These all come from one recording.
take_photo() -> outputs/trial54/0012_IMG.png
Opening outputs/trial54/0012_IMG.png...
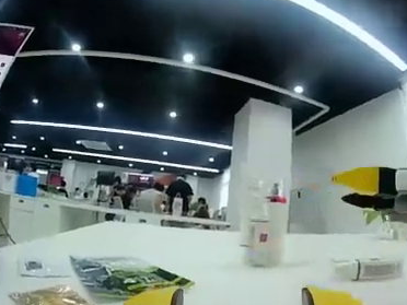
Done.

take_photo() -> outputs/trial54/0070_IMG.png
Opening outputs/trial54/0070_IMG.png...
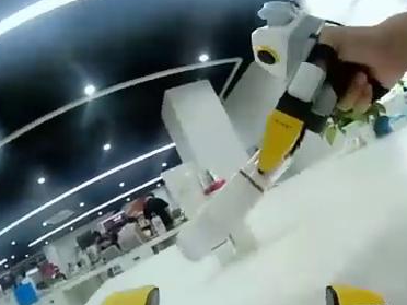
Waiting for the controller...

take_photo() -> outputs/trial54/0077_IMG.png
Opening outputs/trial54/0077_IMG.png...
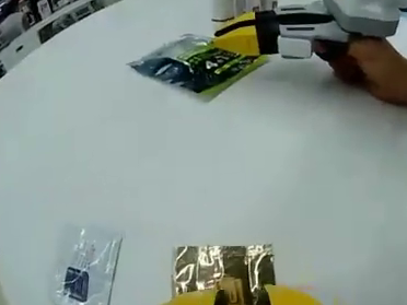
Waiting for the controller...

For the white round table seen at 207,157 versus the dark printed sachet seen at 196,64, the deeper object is the dark printed sachet.
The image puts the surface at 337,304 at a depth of nine centimetres.
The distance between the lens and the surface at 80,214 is sixteen centimetres.
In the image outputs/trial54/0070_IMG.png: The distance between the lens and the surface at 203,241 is seventeen centimetres.
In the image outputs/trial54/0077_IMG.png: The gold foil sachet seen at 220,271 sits twelve centimetres from the camera.
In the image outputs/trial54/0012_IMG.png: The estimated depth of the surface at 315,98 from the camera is two hundred seventy-seven centimetres.
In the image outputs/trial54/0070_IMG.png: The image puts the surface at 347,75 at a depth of nineteen centimetres.
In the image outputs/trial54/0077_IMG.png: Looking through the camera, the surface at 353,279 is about ten centimetres away.
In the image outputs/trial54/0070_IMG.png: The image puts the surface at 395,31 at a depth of fifteen centimetres.
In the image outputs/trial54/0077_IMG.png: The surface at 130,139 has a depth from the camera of twenty centimetres.
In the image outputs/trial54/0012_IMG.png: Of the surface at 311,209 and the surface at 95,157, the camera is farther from the surface at 95,157.
